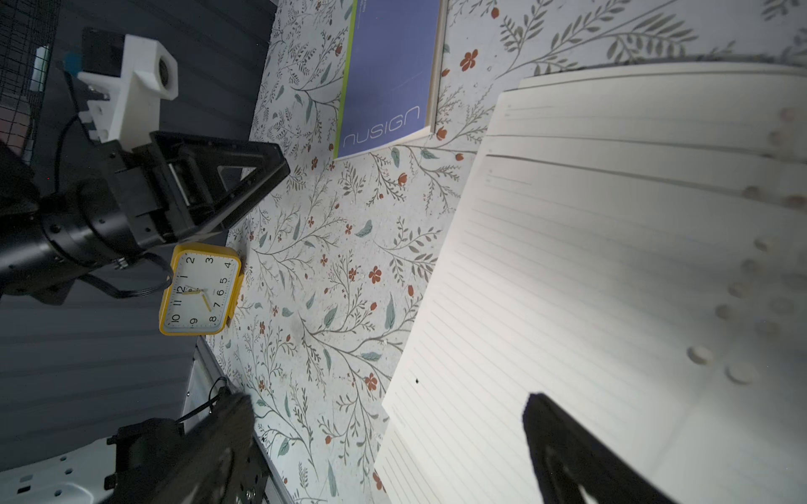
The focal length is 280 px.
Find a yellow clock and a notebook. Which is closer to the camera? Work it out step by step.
Yellow clock: at (200, 298), depth ≈ 48.9 cm
Notebook: at (391, 82), depth ≈ 30.1 cm
Depths: 30.1 < 48.9
Closer to the camera: notebook
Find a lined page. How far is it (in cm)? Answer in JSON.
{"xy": [407, 485], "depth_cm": 22.9}
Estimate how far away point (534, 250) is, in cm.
18.4
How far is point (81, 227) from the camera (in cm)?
18.0
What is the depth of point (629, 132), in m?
0.158
